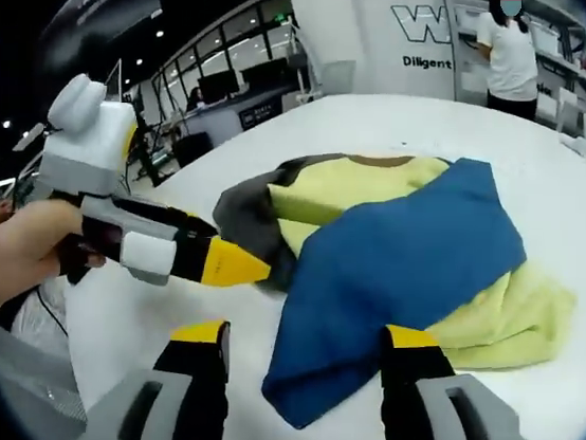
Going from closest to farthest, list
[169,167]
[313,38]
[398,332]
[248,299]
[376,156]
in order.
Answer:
[398,332], [248,299], [376,156], [313,38], [169,167]

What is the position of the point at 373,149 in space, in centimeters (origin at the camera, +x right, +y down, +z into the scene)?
(13.6, -12.0, 34.8)

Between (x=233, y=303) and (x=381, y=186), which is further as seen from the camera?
(x=381, y=186)

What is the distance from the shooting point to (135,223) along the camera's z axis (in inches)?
3.94

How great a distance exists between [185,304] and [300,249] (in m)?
0.121

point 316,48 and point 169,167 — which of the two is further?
point 169,167

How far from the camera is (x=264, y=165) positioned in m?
0.389

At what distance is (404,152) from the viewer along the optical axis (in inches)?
12.51

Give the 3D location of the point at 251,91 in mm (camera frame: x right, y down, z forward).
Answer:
(-547, -1646, 2490)

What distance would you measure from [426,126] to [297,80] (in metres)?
2.267

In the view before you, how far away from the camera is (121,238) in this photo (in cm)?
9.4

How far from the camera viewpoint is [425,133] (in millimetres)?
373

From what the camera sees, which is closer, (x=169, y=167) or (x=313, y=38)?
(x=313, y=38)

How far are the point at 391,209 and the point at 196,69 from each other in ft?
17.658

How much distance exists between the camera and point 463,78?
1103 mm

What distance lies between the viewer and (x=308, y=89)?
2.180 meters

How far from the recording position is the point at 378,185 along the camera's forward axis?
0.798 ft

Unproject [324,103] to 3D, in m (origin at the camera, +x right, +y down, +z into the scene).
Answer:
(0.121, -0.470, 0.804)

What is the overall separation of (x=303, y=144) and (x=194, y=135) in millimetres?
2269

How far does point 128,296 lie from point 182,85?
19.199ft

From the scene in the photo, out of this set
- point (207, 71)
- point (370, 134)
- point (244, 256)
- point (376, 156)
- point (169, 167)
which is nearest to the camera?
point (244, 256)

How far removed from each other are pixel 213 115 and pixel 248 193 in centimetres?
217.7

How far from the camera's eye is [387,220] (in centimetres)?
15.3
